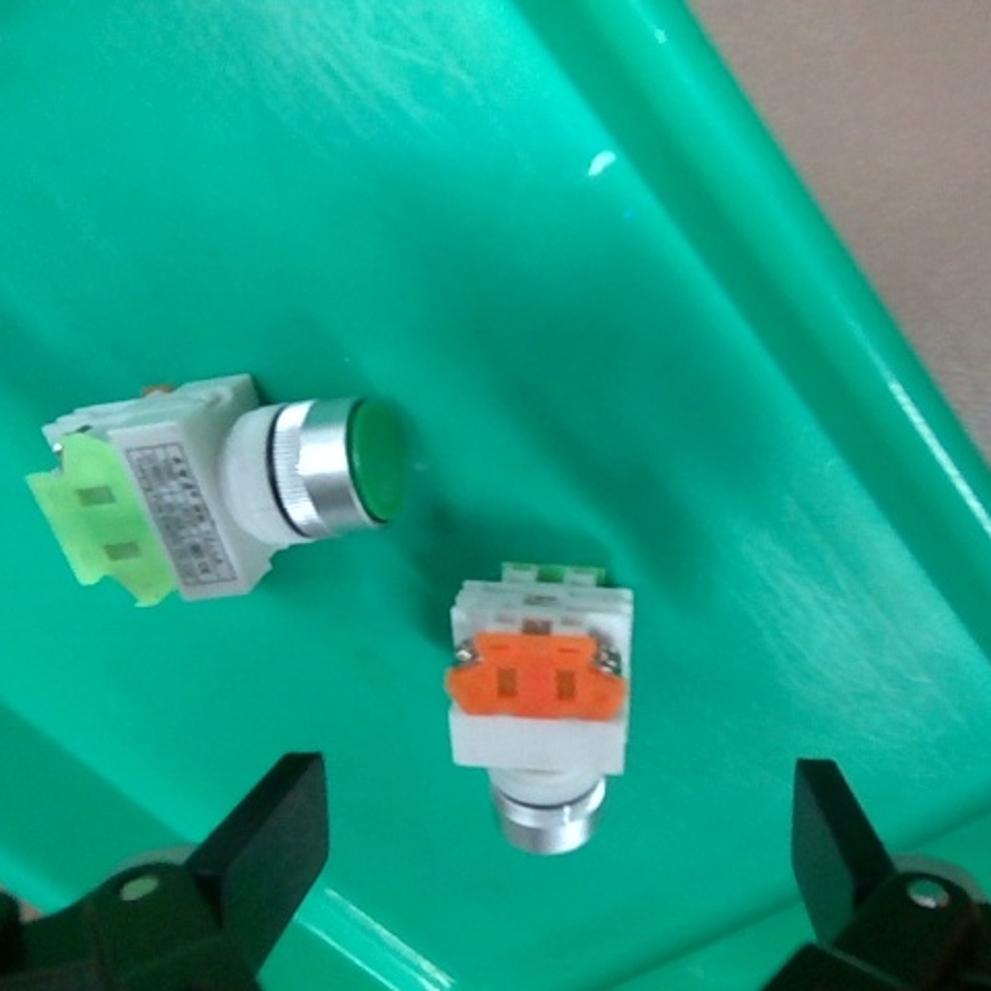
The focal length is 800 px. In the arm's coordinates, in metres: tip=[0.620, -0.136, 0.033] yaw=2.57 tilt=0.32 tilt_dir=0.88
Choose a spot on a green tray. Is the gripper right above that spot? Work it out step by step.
Green tray: pixel (519, 221)
Where the gripper would land: (564, 779)
Offset right in the picture ~ -0.007 m
Offset up in the picture ~ 0.112 m
Picture right, in the arm's axes = (cos(yaw), sin(yaw)) = (cos(2.57), sin(2.57)) = (-0.841, 0.541)
Picture up, in the arm's axes = (-sin(yaw), cos(yaw)) = (-0.541, -0.841)
Move = offset right * picture right + offset up * picture up = -0.007 * (-0.841, 0.541) + 0.112 * (-0.541, -0.841) = (-0.055, -0.098) m
New position = tip + move = (0.620, -0.136) + (-0.055, -0.098) = (0.565, -0.234) m
Length of the move = sqrt((-0.055)**2 + (-0.098)**2) = 0.112 m
Lined up (within 0.02 m)? 0.112 >= 0.02, so no
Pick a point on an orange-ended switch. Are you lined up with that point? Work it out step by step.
Orange-ended switch: pixel (537, 676)
Where the gripper would land: (564, 779)
Offset right in the picture ~ -0.004 m
Offset up in the picture ~ 0.027 m
Picture right, in the arm's axes = (cos(yaw), sin(yaw)) = (cos(2.57), sin(2.57)) = (-0.841, 0.541)
Picture up, in the arm's axes = (-sin(yaw), cos(yaw)) = (-0.541, -0.841)
Move = offset right * picture right + offset up * picture up = -0.004 * (-0.841, 0.541) + 0.027 * (-0.541, -0.841) = (-0.011, -0.025) m
New position = tip + move = (0.620, -0.136) + (-0.011, -0.025) = (0.609, -0.161) m
Length of the move = sqrt((-0.011)**2 + (-0.025)**2) = 0.027 m
Lined up (within 0.02 m)? 0.027 >= 0.02, so no
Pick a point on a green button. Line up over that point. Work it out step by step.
Green button: pixel (378, 465)
Where the gripper would land: (564, 779)
Offset right in the picture ~ -0.035 m
Offset up in the picture ~ 0.068 m
Picture right, in the arm's axes = (cos(yaw), sin(yaw)) = (cos(2.57), sin(2.57)) = (-0.841, 0.541)
Picture up, in the arm's axes = (-sin(yaw), cos(yaw)) = (-0.541, -0.841)
Move = offset right * picture right + offset up * picture up = -0.035 * (-0.841, 0.541) + 0.068 * (-0.541, -0.841) = (-0.007, -0.076) m
New position = tip + move = (0.620, -0.136) + (-0.007, -0.076) = (0.613, -0.212) m
Length of the move = sqrt((-0.007)**2 + (-0.076)**2) = 0.076 m
Lined up to begin with (within 0.02 m)? 0.076 >= 0.02, so no
